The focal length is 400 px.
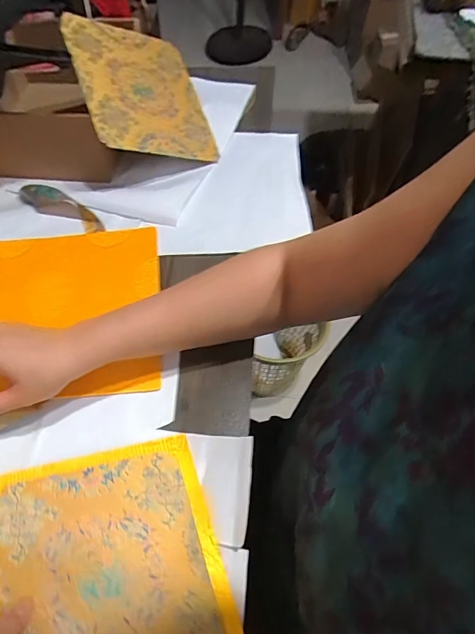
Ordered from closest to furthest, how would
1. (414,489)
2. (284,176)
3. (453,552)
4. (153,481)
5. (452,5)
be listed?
(453,552)
(414,489)
(153,481)
(284,176)
(452,5)

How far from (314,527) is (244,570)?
4.56 inches

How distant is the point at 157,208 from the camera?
23.33 inches

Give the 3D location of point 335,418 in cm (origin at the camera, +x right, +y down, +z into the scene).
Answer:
(6.2, 6.9, 26.5)

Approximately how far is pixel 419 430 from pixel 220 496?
20.9 centimetres

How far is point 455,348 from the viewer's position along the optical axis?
0.22 meters

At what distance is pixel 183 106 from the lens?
672mm

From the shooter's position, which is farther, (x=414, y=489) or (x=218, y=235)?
(x=218, y=235)

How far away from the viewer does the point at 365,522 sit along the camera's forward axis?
0.22 m

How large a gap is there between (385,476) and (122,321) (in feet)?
0.86

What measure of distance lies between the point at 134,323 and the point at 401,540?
278 mm

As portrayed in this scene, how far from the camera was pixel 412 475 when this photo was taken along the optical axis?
0.21 m

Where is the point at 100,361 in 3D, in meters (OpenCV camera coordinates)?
(-0.133, 0.045, 0.373)

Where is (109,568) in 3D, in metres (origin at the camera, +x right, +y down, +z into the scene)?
(-0.109, 0.214, 0.295)

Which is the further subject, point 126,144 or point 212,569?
point 126,144

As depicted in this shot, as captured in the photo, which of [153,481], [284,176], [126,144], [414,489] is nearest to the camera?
[414,489]

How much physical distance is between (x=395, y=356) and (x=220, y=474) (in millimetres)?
210

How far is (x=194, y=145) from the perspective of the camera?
0.65 metres

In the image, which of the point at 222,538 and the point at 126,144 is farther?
the point at 126,144

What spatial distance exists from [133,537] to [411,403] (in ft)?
0.82

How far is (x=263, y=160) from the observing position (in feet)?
2.23

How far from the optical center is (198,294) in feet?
1.28

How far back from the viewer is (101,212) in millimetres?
585
